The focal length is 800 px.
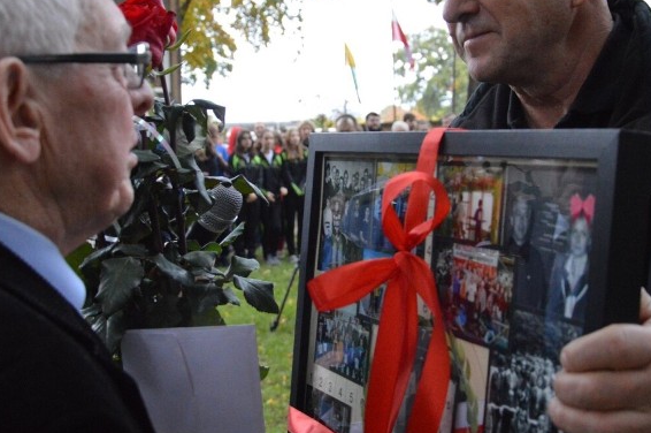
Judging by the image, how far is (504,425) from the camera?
1.04 meters

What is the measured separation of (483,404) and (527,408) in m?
0.08

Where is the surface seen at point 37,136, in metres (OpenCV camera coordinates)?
(-0.41, -0.11, 1.16)

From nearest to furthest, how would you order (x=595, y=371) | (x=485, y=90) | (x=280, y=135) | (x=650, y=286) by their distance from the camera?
(x=595, y=371)
(x=650, y=286)
(x=485, y=90)
(x=280, y=135)

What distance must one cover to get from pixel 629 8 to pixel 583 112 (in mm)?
321

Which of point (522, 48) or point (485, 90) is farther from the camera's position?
point (485, 90)

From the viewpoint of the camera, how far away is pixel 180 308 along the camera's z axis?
6.26ft

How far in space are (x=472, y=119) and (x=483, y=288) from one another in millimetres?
1042

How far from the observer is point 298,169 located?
13.6 m

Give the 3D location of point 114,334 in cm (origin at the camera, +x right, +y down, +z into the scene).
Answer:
(-47, 26, 179)

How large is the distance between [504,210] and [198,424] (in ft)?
2.75

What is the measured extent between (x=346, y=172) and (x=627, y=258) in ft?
2.19

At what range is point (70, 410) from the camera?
958 mm

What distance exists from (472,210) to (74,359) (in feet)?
1.85

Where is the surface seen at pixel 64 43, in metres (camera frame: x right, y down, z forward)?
(-0.38, -0.25, 1.17)

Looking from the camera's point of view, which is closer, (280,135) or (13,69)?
(13,69)

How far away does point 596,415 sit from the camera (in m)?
0.89

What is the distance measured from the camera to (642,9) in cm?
177

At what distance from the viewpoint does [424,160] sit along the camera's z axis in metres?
1.19

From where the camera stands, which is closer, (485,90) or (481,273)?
(481,273)

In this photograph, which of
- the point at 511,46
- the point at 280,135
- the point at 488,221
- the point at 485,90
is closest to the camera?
the point at 488,221

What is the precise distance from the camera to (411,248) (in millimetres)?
1208

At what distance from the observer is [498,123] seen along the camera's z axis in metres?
2.01
